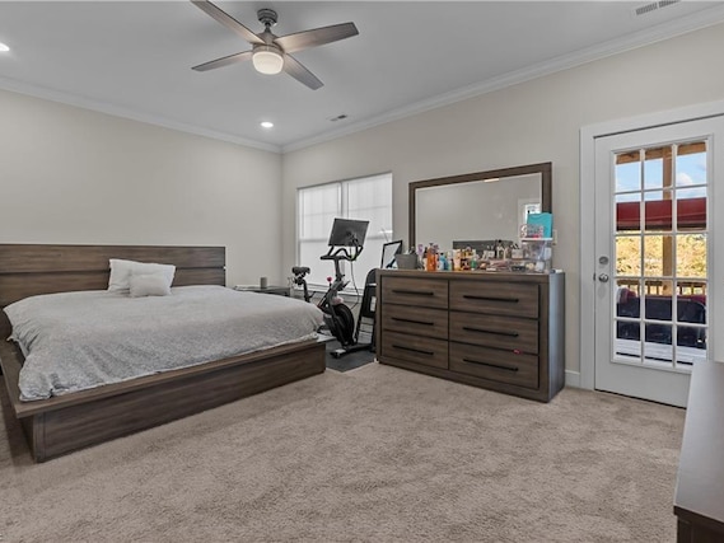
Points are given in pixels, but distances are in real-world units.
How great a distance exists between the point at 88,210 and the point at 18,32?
1684 mm

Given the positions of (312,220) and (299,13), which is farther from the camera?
(312,220)

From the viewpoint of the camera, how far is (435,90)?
3.76 metres

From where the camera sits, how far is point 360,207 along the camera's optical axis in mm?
4856

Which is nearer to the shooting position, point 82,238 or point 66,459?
point 66,459

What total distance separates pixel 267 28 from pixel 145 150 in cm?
261

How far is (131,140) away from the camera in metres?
4.31

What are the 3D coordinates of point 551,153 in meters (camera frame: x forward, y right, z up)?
(3.22, 1.59, 0.99)

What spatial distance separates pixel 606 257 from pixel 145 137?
4.77 meters

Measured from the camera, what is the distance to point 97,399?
2.23 metres

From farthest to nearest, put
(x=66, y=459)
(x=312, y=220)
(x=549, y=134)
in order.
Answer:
1. (x=312, y=220)
2. (x=549, y=134)
3. (x=66, y=459)

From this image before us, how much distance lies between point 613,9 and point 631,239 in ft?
5.14

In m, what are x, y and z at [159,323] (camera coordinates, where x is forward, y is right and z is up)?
(2.56, -1.32, -0.34)

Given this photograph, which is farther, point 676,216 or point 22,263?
point 22,263

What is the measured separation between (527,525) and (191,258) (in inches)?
172

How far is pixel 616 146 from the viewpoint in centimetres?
289

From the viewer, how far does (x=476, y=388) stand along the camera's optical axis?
123 inches

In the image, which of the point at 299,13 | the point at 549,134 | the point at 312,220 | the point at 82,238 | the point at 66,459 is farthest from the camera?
the point at 312,220

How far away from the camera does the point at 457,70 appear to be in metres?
3.35

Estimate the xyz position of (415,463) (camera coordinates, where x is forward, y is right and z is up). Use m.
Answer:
(2.03, 0.28, -1.01)

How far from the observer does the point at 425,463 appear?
203 centimetres

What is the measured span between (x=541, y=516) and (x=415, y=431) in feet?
2.90

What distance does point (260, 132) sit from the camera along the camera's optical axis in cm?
509
